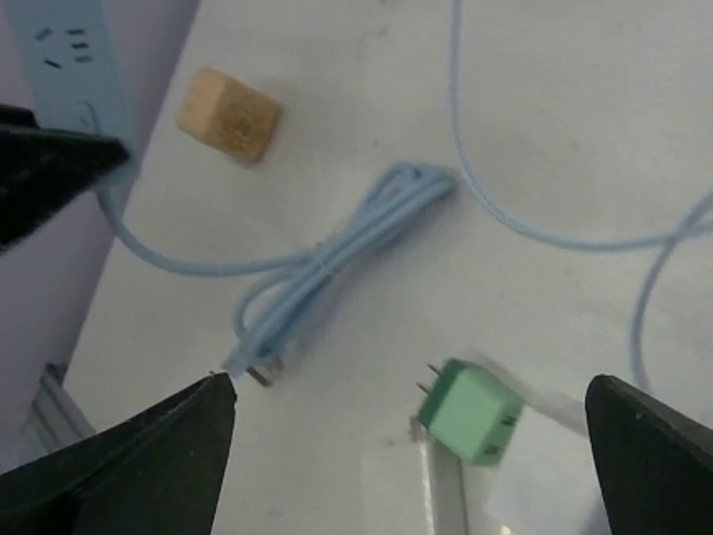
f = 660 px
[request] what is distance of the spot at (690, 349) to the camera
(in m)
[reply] 0.279 m.
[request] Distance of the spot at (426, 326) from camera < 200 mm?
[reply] no
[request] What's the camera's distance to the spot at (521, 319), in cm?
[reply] Its depth is about 34.7 cm.
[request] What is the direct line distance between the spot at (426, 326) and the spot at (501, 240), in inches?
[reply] About 2.7 in apart.
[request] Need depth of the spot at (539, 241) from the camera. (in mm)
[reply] 352 mm from the camera.
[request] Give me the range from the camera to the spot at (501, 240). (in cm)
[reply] It's 37.0 cm away.
